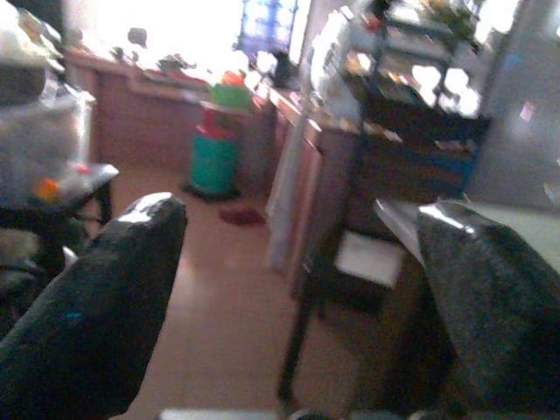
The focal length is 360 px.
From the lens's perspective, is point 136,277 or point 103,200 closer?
point 136,277

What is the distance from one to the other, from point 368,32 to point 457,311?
1184 mm

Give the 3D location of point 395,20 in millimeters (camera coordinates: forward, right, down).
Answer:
(1122, 370, -589)

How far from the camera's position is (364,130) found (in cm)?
108.0

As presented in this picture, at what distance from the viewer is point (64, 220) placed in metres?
0.946

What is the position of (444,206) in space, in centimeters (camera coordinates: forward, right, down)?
(9.4, 4.4, 0.0)

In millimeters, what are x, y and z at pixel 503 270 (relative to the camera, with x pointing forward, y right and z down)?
(66, 42, 12)

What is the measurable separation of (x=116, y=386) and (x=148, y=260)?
0.077ft

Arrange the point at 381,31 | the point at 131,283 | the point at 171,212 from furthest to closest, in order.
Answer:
the point at 381,31
the point at 171,212
the point at 131,283

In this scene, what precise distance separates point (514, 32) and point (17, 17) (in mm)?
1458

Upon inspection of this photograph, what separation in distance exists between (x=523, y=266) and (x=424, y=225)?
0.103 feet

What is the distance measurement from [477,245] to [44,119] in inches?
43.25

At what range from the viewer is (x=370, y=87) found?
1.103 metres

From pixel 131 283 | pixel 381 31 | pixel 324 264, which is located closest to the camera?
pixel 131 283

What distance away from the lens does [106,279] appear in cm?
6.1

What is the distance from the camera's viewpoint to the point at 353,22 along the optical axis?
1080 millimetres

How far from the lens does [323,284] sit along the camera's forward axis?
2.815 feet

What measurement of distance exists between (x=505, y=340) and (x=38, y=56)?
1080mm

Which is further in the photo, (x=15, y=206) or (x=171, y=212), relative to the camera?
(x=15, y=206)

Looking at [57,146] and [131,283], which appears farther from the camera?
[57,146]

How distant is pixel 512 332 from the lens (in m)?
0.062

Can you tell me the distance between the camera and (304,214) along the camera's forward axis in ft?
4.305

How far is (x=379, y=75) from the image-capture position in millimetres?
1113
